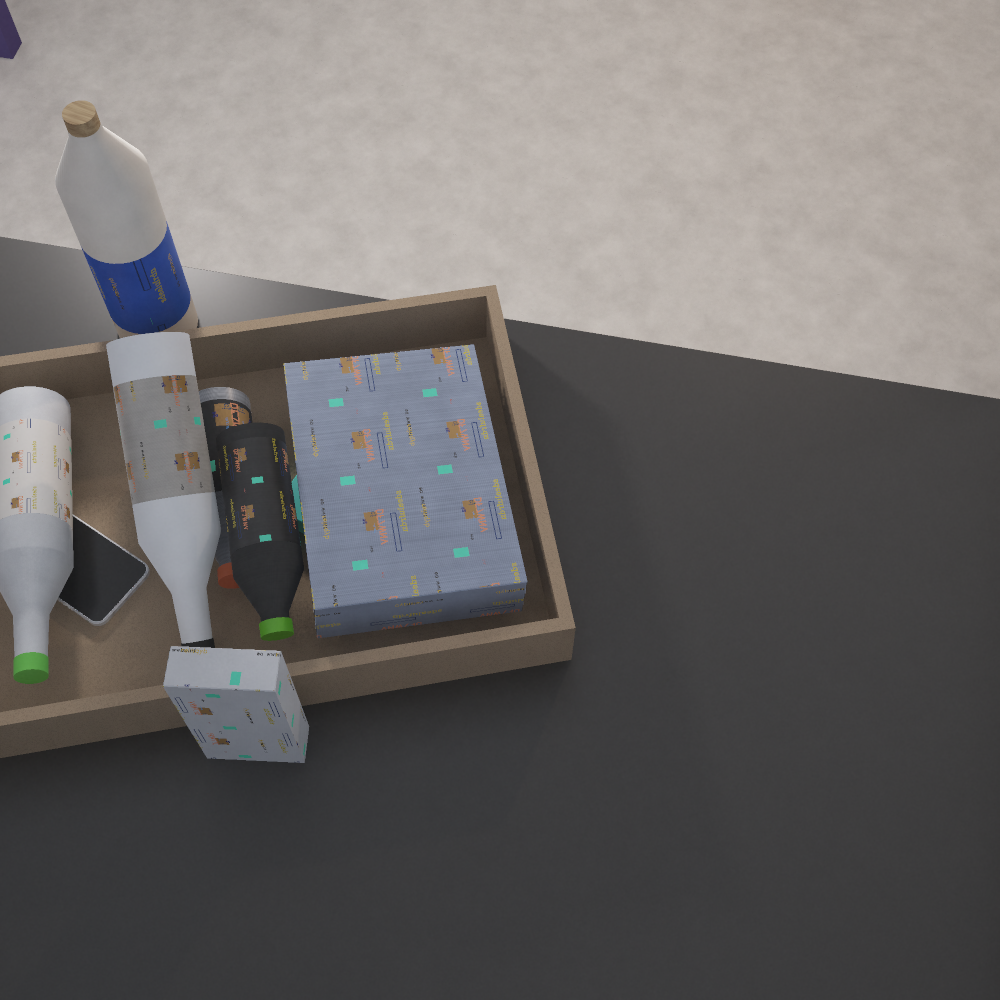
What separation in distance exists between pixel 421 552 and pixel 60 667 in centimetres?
36.4

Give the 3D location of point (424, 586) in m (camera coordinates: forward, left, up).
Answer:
(1.171, 0.068, -0.078)

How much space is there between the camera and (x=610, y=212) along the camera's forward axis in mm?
2640

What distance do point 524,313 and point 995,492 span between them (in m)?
1.32

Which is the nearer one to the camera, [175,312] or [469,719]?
[469,719]

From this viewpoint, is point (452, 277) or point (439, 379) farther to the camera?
point (452, 277)

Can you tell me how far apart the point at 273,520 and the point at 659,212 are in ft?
5.47

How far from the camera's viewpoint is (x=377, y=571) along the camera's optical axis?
117.7cm

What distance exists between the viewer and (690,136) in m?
2.74

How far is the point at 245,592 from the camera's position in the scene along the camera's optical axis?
117.9 cm

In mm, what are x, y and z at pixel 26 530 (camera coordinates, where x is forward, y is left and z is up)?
(1201, 440, -28)

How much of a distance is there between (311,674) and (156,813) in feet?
0.62

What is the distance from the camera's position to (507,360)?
131.5cm

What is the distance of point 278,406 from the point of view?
1.37 metres

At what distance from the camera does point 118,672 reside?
1.23 m

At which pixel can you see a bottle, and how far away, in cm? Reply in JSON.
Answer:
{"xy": [261, 522], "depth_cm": 117.7}

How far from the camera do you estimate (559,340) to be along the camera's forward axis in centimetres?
142.0

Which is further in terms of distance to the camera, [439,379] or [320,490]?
[439,379]
